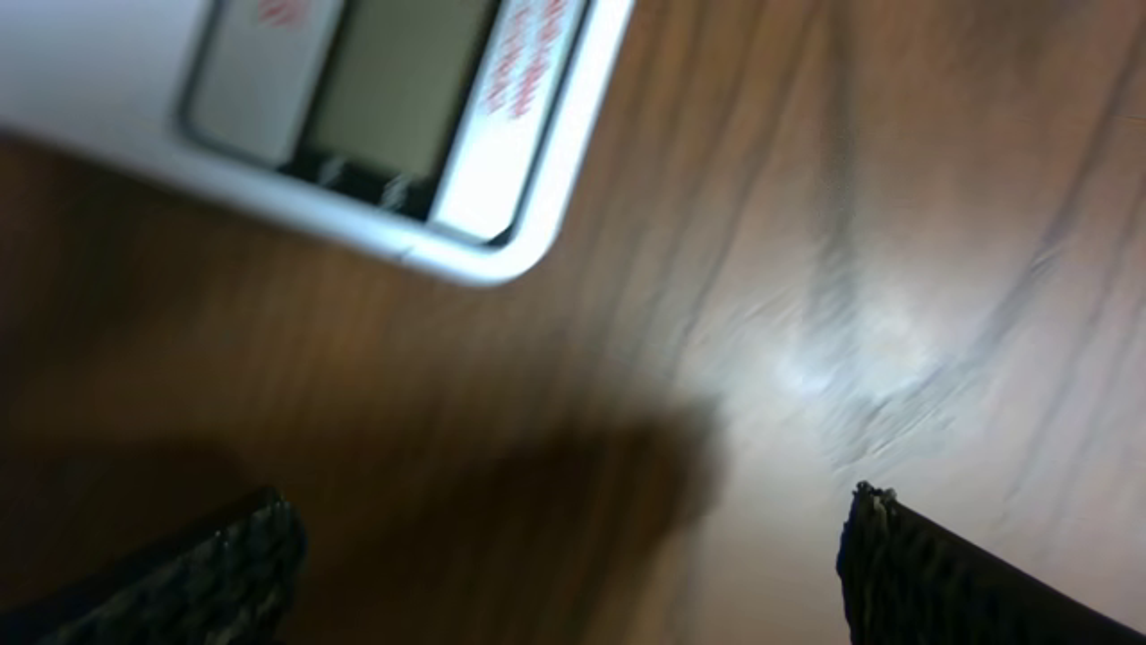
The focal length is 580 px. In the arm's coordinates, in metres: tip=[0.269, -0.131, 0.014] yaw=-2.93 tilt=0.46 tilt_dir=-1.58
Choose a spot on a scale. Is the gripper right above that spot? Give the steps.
Scale: at (371, 119)
Where the gripper would land: (558, 483)
Error right in the picture ≈ -0.034 m
Error up in the picture ≈ 0.068 m
Picture right, in the arm's axes = (cos(yaw), sin(yaw)) = (cos(-2.93), sin(-2.93)) = (-0.978, -0.210)
Picture up, in the arm's axes = (-sin(yaw), cos(yaw)) = (0.210, -0.978)
Move = error right · picture right + error up · picture up = -0.034 · (-0.978, -0.210) + 0.068 · (0.210, -0.978) = (0.048, -0.059) m
Goal = tip + move = (0.269, -0.131) + (0.048, -0.059) = (0.317, -0.190) m
Length of the move = √(0.048² + (-0.059)²) = 0.076 m
Lined up (within 0.02 m)? 0.076 ≥ 0.02, so no
